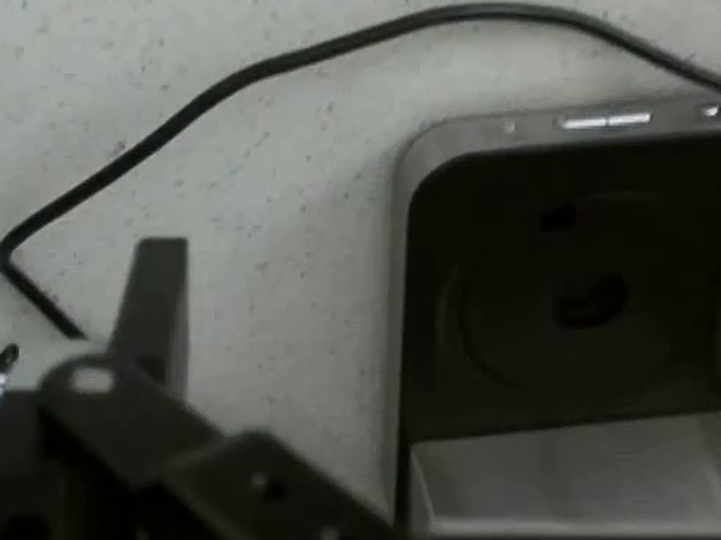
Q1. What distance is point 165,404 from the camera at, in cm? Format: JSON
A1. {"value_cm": 11.4}

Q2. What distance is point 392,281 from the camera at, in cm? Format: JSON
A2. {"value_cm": 50.8}

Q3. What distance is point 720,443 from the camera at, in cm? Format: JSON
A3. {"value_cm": 53.3}

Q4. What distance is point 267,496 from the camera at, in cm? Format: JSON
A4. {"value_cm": 9.3}

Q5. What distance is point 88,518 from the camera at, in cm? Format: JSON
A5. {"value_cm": 11.2}

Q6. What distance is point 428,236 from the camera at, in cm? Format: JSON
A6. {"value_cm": 45.9}

